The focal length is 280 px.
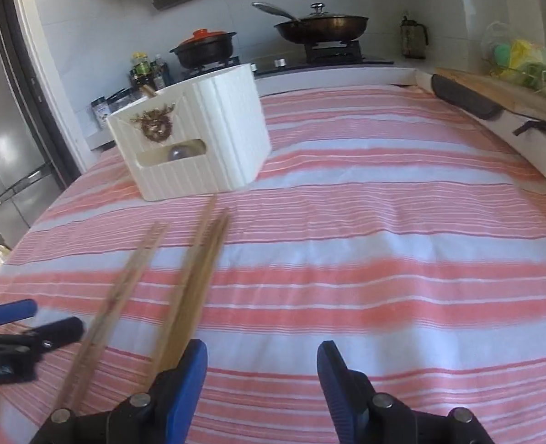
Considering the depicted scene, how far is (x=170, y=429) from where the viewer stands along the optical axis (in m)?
0.06

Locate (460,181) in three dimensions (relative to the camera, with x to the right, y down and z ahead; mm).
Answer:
(192, -50, 242)

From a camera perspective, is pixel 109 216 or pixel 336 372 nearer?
pixel 336 372

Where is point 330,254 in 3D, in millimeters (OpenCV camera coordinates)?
(41, 22, 199)

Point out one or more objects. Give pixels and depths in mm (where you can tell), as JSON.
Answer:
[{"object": "pan", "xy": [320, 25]}, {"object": "black pot", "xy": [203, 48], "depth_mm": 827}, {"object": "dark tray", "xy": [465, 98], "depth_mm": 377}]

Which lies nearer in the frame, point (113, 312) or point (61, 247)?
point (113, 312)

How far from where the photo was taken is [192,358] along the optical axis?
0.09 metres

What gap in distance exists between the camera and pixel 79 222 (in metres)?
0.35

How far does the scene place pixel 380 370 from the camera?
122 mm

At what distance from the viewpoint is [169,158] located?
0.29 metres

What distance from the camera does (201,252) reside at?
228mm

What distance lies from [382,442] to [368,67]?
0.78 metres

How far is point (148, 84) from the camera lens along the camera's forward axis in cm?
106.8

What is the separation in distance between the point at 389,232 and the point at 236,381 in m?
0.15

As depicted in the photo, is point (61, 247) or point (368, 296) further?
point (61, 247)

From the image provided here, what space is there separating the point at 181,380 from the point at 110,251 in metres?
0.24

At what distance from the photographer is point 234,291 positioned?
0.19 m

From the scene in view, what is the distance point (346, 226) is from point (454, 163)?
0.18 metres
